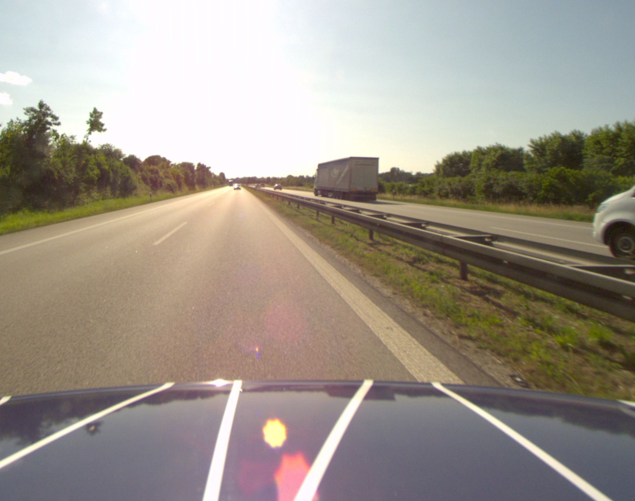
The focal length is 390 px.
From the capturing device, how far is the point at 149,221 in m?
16.6

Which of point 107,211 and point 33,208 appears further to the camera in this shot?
point 107,211

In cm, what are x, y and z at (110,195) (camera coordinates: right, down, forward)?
(-1888, -475, 3174)

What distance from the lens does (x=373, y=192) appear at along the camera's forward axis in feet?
109

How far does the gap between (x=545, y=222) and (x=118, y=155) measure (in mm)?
43326

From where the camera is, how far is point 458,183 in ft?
165

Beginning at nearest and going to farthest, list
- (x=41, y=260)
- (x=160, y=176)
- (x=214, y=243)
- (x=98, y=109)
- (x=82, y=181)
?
1. (x=41, y=260)
2. (x=214, y=243)
3. (x=82, y=181)
4. (x=98, y=109)
5. (x=160, y=176)

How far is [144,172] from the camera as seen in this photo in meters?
49.1

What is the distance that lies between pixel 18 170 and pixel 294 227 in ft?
61.6

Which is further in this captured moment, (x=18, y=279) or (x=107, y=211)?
(x=107, y=211)

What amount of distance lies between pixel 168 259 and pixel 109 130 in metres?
30.1

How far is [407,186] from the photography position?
62.7 m

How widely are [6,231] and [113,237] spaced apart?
5261 mm

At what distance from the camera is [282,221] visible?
16.0 m

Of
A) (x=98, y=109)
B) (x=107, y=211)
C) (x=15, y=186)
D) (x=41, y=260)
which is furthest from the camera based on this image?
(x=98, y=109)

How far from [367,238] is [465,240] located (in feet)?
9.83

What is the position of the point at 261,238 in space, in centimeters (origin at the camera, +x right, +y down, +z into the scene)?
(-172, -35, 1132)

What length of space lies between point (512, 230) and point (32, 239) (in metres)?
16.5

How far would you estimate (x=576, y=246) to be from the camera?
11689 mm

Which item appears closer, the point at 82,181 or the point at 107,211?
the point at 107,211

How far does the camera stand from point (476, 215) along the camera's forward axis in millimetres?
21956

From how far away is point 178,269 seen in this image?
7389 millimetres

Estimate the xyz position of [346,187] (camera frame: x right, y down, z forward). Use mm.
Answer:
(2295, -5863, 36268)
